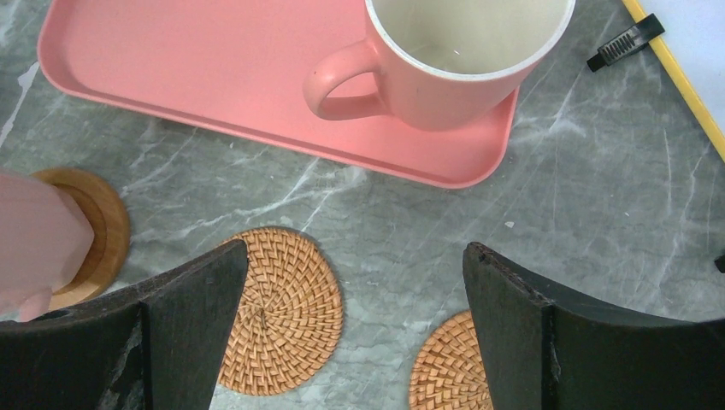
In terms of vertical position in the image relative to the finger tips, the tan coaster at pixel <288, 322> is further down.
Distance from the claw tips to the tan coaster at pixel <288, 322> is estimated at 0.102 m.
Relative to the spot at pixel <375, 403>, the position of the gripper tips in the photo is higher.
